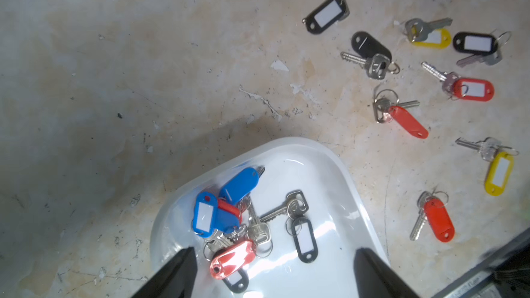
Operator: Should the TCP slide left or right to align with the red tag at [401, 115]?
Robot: right
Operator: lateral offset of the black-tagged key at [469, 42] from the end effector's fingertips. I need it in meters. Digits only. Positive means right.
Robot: 0.220
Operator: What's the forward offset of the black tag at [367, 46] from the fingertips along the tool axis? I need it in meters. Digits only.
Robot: 0.187
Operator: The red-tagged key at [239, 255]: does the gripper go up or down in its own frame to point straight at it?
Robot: down
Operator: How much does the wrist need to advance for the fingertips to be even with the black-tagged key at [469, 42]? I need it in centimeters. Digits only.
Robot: 19.6
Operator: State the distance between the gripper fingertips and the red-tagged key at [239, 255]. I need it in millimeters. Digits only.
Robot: 133
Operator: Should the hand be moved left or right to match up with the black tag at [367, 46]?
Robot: right
